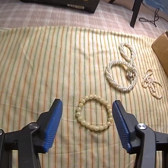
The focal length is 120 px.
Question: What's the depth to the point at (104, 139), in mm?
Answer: 180

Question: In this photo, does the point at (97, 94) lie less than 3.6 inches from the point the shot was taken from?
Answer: No

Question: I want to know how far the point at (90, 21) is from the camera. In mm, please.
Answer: 284

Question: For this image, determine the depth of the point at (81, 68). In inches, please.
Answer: 8.7

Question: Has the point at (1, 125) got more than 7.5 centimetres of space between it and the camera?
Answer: Yes

